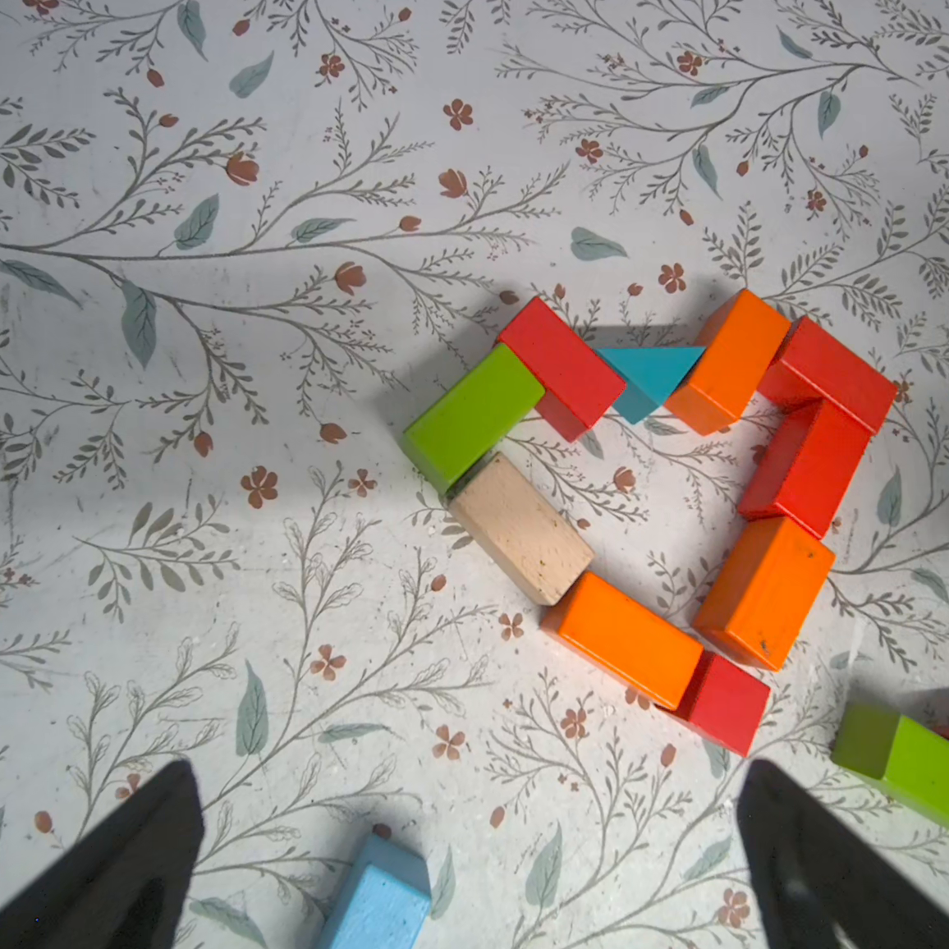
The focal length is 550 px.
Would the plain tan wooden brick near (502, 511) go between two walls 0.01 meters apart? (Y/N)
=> N.
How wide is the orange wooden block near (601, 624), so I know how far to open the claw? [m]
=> I'd estimate 0.029 meters.
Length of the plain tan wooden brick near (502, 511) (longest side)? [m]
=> 0.061 meters or so.
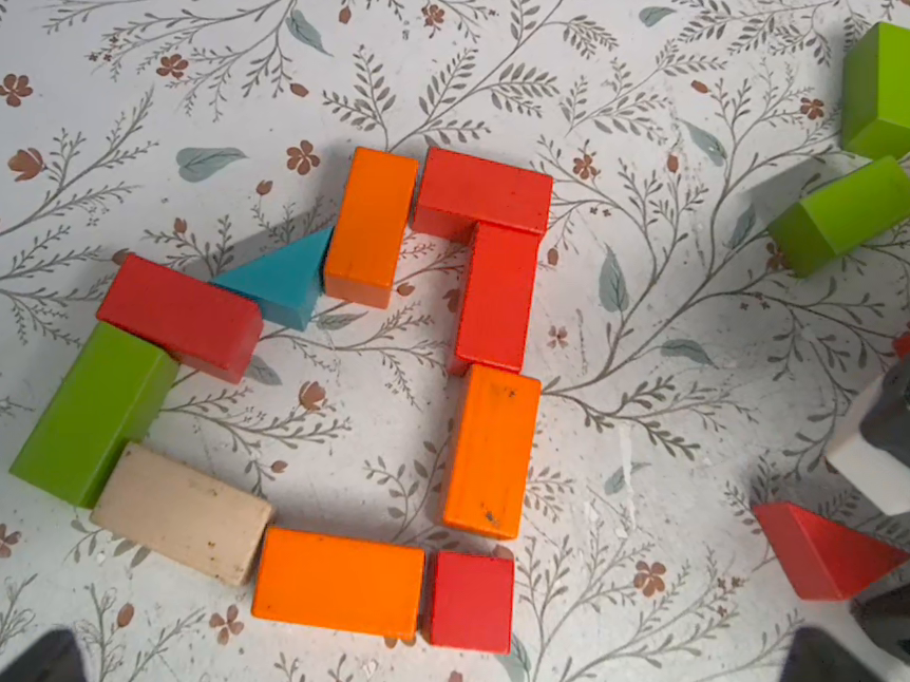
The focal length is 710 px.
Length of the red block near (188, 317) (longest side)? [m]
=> 0.062 meters or so.
